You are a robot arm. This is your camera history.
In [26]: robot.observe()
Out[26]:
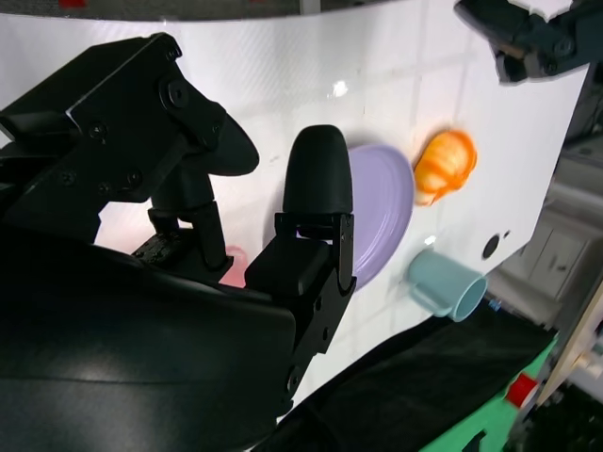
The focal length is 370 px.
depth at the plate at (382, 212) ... 45.9 cm.
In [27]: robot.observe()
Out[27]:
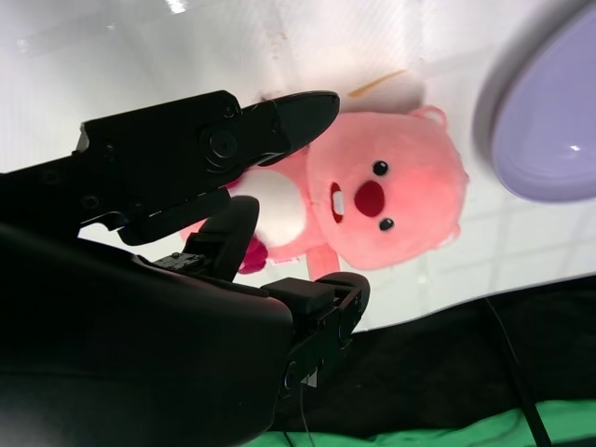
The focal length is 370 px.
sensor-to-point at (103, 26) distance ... 22.5 cm.
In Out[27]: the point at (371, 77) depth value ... 26.2 cm.
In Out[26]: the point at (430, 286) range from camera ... 54.3 cm.
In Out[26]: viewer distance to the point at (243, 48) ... 28.1 cm.
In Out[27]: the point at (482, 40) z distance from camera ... 24.8 cm.
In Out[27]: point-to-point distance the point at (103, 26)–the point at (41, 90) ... 6.9 cm.
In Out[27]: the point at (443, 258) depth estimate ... 41.8 cm.
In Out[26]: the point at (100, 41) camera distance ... 22.5 cm.
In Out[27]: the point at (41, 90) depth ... 25.0 cm.
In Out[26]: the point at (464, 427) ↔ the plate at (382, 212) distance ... 67.2 cm.
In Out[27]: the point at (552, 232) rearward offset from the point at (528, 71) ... 13.7 cm.
